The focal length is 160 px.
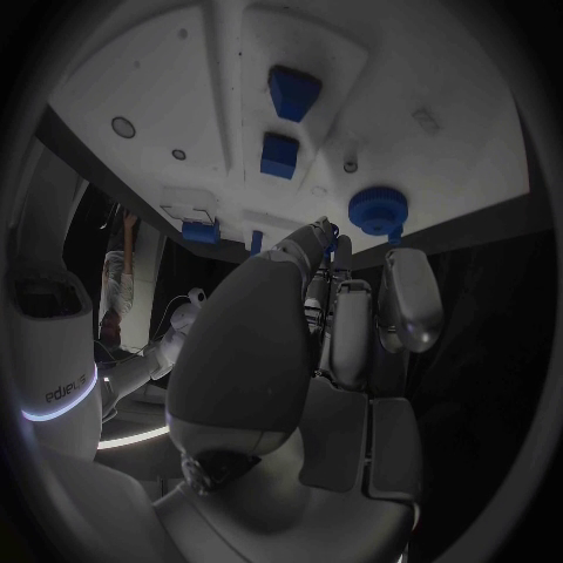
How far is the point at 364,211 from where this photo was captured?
13.6 centimetres

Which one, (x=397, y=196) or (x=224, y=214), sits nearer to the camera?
(x=397, y=196)

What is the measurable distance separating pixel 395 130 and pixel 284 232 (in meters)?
0.176

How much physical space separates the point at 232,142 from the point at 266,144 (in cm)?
3.7

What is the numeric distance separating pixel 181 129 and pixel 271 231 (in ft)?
0.532

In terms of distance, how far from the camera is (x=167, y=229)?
0.334 metres

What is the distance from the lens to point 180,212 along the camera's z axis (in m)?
0.180

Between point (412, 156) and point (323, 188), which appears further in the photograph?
point (323, 188)

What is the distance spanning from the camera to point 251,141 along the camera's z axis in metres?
0.089

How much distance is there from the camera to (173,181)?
14.4 centimetres

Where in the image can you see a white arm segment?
[52,380]

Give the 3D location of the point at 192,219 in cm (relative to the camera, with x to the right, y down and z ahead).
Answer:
(-13.7, -7.7, 21.1)

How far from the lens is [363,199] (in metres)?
0.127

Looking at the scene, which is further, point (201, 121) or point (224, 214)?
point (224, 214)

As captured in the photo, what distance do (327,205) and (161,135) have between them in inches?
6.53

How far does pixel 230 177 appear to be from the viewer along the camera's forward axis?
0.466 ft

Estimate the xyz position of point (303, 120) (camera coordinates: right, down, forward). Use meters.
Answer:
(0.011, -0.074, 0.072)

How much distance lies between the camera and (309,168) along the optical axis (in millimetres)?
108
